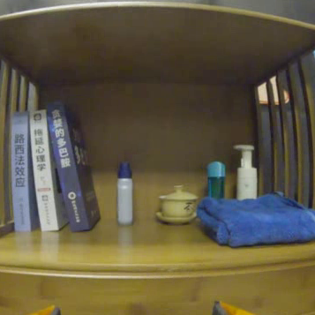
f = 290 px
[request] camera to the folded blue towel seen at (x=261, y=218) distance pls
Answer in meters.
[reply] 0.389m.
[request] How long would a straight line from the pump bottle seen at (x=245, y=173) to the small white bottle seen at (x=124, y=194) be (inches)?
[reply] 10.3in.
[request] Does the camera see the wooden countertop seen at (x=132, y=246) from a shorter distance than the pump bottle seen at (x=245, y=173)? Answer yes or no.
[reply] Yes.
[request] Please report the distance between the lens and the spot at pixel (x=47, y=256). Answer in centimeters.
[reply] 33.0cm.
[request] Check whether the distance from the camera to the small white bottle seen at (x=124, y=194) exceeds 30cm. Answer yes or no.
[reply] Yes.
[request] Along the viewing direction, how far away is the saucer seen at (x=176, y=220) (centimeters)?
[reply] 55.5cm.
